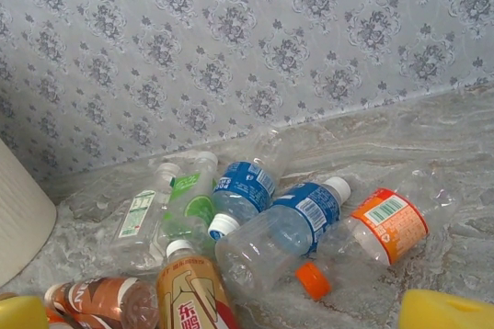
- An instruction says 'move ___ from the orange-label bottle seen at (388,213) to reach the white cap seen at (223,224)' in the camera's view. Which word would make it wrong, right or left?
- Right
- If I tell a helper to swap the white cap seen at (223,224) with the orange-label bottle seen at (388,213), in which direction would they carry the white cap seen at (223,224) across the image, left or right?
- Right
